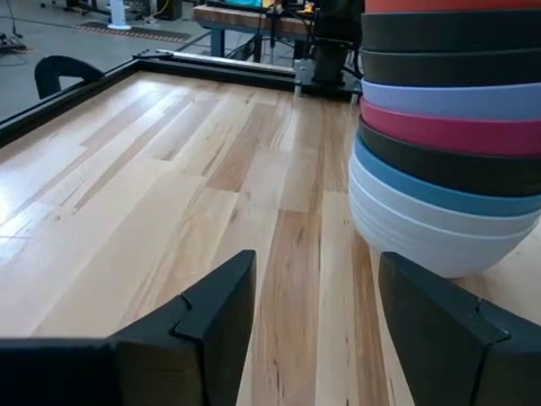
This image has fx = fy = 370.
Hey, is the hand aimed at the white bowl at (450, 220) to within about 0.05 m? no
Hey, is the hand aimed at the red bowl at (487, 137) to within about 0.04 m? no
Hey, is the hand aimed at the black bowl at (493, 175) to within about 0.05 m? no
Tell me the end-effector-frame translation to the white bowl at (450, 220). 0.086 m right, 0.028 m down, 0.109 m forward
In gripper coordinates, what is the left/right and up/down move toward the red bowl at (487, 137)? 0.099 m right, 0.023 m up
